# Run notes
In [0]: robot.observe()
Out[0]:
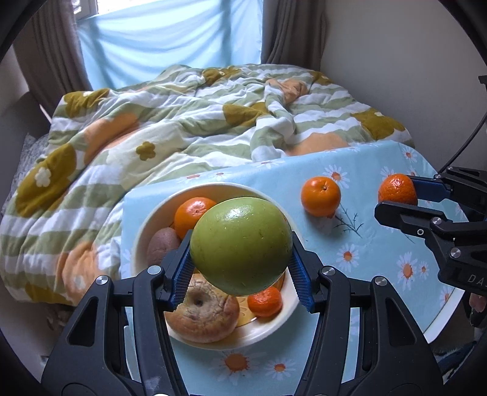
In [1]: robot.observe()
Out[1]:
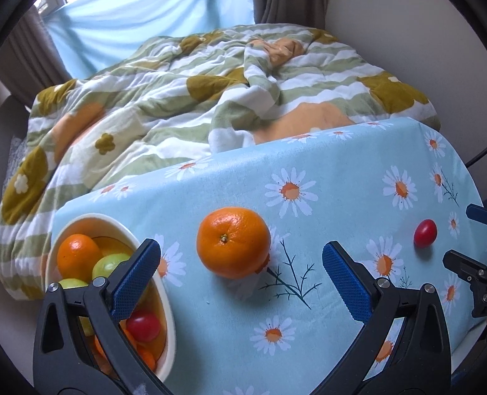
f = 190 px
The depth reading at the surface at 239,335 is 14 cm.
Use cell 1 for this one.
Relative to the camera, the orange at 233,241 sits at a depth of 13 cm.
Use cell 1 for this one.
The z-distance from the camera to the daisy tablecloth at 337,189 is 19 cm.
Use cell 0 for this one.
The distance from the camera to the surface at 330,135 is 58 cm.
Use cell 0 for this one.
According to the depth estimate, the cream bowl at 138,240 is 19 cm from the camera.
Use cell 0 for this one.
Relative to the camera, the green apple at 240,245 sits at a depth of 8 cm.
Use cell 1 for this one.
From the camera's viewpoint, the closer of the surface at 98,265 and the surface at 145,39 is the surface at 98,265.
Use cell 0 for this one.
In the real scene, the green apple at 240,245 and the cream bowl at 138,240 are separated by 17 cm, point to point.
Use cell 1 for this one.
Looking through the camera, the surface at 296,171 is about 20 cm away.
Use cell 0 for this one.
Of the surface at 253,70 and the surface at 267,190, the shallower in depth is the surface at 267,190.
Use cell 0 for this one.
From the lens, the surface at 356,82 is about 90 cm away.
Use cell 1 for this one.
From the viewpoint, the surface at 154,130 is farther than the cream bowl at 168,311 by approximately 35 cm.
